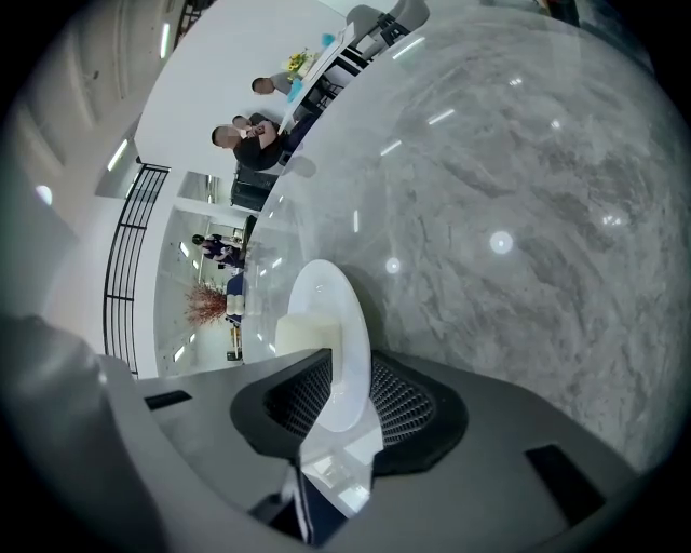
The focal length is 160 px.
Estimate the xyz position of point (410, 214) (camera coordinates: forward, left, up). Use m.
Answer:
(0.094, -0.039, 0.035)

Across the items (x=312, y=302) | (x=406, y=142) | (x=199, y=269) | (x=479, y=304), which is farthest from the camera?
(x=199, y=269)

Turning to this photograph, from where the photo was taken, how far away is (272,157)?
3.558 feet

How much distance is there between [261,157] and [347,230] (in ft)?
4.695

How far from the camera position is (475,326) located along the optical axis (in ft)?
0.198

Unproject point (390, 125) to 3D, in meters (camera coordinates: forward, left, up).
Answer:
(0.113, -0.038, 0.128)

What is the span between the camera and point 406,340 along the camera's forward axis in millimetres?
87

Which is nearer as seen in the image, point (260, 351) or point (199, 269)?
point (260, 351)

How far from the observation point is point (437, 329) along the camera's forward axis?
0.074 metres

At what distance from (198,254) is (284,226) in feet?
23.480

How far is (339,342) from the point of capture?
0.115 m

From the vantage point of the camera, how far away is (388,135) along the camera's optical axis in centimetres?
11.4

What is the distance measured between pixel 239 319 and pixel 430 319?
1105 millimetres

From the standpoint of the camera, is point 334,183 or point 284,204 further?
point 284,204

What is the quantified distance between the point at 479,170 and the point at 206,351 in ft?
24.555

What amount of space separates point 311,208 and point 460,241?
18.4 cm

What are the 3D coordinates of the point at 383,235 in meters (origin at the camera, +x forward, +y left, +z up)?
(0.109, -0.025, 0.024)

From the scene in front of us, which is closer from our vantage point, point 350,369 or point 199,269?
point 350,369

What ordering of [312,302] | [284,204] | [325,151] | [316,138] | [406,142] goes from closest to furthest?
[406,142] < [312,302] < [325,151] < [316,138] < [284,204]

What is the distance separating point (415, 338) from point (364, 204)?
0.346 ft

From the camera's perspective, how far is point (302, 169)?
0.266 m

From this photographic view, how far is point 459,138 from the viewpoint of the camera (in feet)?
0.227

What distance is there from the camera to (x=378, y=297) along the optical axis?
107 millimetres
